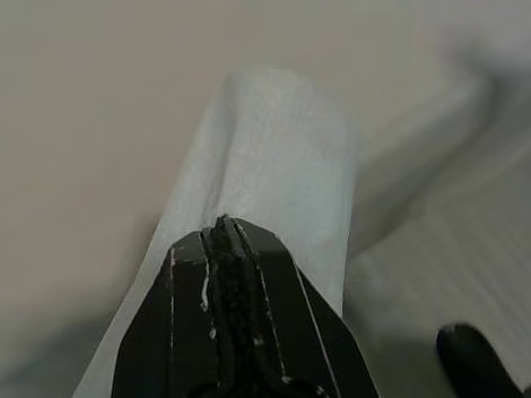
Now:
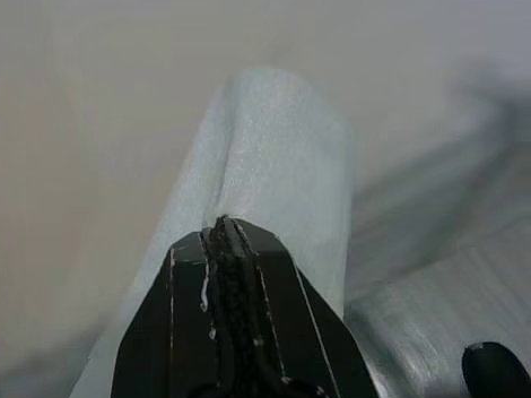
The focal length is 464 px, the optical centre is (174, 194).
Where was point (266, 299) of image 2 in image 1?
on the gripper
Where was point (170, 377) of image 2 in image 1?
on the gripper
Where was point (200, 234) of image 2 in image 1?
on the gripper
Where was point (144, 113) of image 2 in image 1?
out of view
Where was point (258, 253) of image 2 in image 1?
on the gripper
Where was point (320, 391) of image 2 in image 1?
on the gripper
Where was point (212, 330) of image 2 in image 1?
on the gripper
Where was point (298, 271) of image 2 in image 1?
on the gripper
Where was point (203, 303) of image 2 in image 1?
on the gripper
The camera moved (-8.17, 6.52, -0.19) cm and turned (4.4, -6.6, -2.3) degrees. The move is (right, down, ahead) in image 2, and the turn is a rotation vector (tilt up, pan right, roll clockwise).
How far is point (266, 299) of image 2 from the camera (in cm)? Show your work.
In image 1: it moves with the camera, so can't triangulate
Depth ≈ 6.9 cm
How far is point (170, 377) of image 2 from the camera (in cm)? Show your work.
In image 1: it moves with the camera, so can't triangulate
Depth ≈ 6.1 cm
